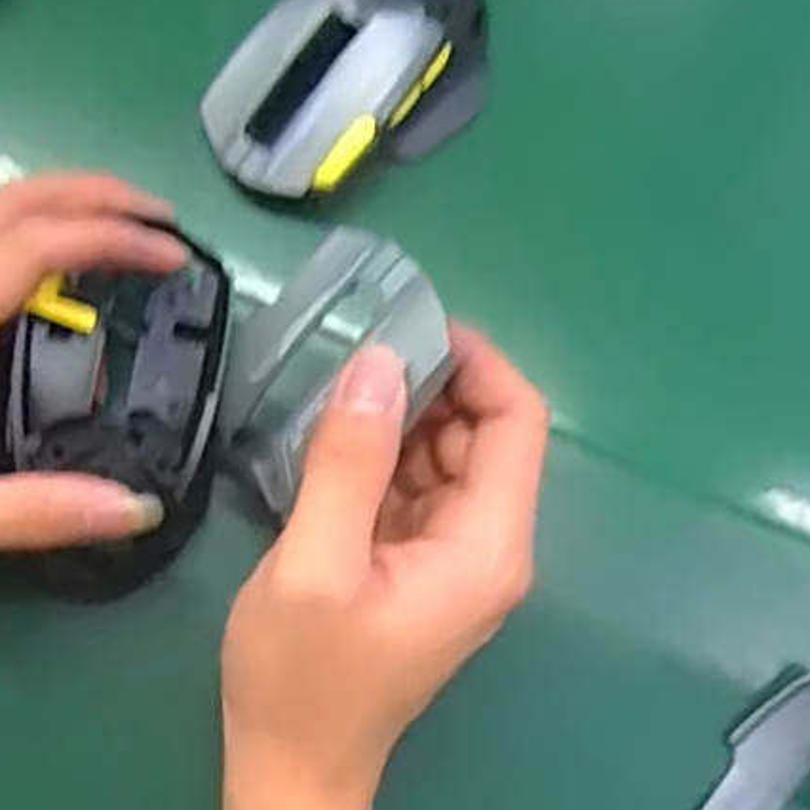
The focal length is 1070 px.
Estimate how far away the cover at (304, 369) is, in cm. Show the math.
Edges: (223, 461), (426, 275)
True span ≈ 7.7 cm
Apparent span = √((426 − 223)² + (461 − 275)²) = 275 px
Distance from the camera = focal length × true span ÷ apparent span = 1070 × 7.7 ÷ 275 = 30.0 cm
